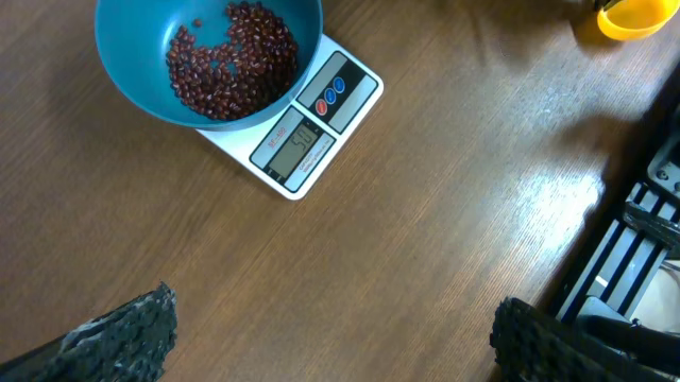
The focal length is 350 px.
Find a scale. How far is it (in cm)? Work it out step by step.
Location: (287, 149)
Edges: (248, 169), (342, 48)
Size in pixels = sqrt((342 - 248)**2 + (169 - 48)**2) = 153 px
True size ~ 15.2 cm
Distance = focal length * true size / size in pixels = 350 * 15.2 / 153 = 34.8 cm
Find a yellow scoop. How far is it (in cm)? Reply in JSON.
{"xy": [635, 17], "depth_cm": 36.9}
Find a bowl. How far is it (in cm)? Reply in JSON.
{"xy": [138, 24], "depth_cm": 28.9}
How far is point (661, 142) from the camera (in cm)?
34.9
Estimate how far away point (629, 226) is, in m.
0.34
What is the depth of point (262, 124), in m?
0.33
